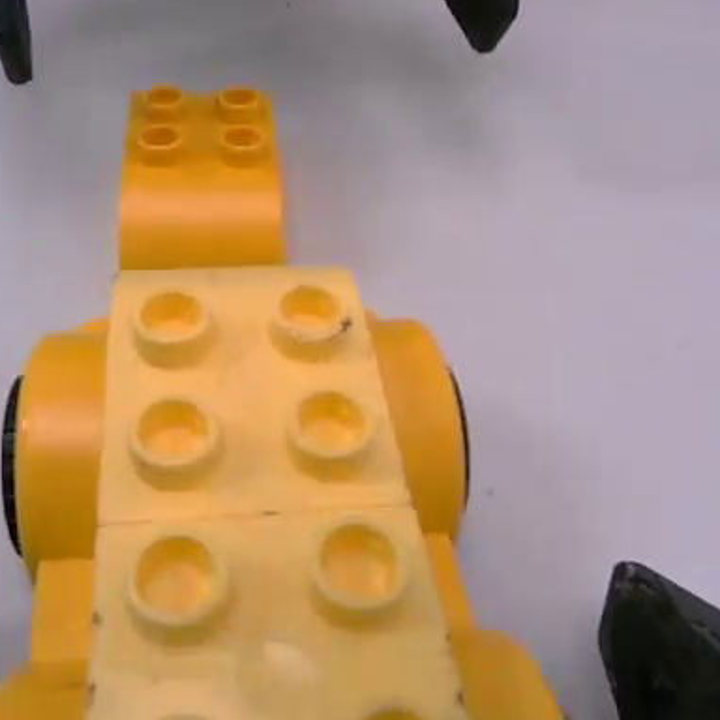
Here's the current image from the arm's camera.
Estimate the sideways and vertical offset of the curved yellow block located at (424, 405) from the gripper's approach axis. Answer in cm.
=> 1.8 centimetres right and 2.4 centimetres up
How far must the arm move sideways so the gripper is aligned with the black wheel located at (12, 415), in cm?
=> 3.5 centimetres left
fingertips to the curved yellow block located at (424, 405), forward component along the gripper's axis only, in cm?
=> 1.0 centimetres
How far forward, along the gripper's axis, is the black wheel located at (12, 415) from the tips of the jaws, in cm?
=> 1.3 centimetres
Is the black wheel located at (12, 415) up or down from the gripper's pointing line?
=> up
